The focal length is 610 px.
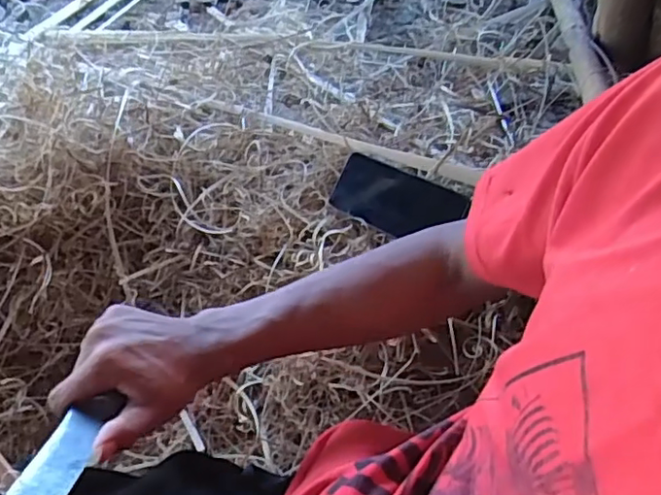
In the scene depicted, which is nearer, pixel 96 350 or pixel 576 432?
pixel 576 432

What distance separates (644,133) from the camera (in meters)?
0.289

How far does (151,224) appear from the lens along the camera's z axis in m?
0.848

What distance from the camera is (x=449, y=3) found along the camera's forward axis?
56.52 inches

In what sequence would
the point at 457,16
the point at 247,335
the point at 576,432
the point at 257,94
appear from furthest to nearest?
the point at 457,16 > the point at 257,94 > the point at 247,335 > the point at 576,432

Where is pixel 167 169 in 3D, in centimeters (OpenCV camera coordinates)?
(-22.6, -10.9, 85.3)

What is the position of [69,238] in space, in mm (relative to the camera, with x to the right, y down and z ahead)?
(-357, -13, 840)

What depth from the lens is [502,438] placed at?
0.316 meters

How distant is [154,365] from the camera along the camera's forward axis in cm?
42.6

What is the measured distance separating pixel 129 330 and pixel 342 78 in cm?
74.2

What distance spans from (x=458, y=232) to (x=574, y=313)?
0.217 m

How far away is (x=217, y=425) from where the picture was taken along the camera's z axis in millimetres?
749

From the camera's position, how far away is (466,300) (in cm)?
49.8

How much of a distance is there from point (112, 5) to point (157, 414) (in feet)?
4.254

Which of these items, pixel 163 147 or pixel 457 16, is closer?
pixel 163 147

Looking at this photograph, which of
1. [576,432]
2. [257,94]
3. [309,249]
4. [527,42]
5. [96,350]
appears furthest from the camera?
[527,42]

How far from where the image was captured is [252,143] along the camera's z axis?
2.802 feet

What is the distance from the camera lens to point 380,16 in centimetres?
143.9

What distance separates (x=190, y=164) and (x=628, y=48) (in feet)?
2.444

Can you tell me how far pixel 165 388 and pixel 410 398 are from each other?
35.1 centimetres

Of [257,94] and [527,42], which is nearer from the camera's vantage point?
[257,94]

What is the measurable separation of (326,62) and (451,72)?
23.1 centimetres

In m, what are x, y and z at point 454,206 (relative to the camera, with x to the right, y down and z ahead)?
(0.146, -0.049, 0.723)
